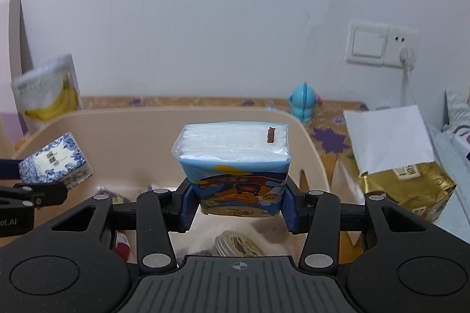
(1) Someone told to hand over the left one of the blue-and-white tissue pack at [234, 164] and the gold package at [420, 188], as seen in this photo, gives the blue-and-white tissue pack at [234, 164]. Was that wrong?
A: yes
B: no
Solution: B
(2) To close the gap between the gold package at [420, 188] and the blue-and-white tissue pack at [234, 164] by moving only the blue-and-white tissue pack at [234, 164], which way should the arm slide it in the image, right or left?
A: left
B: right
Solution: B
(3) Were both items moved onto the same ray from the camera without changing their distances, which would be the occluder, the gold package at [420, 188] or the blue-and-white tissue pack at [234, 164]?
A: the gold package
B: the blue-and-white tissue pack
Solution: B
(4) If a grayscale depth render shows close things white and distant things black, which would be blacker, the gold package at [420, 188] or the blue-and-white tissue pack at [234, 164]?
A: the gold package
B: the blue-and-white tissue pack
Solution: A
